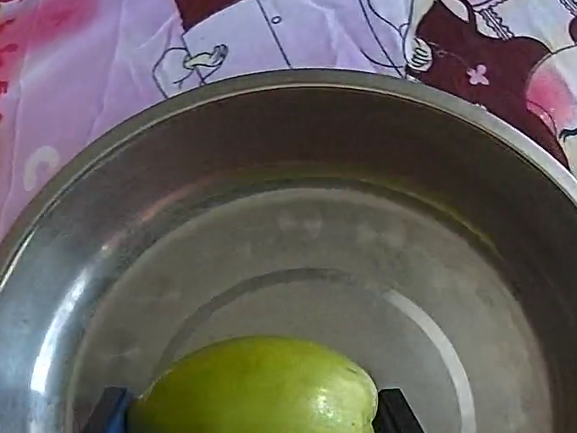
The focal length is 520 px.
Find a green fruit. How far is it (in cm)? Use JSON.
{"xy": [253, 419], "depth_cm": 9.6}
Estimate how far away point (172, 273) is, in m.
0.191
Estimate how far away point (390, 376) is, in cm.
17.1
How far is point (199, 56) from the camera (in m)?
0.217
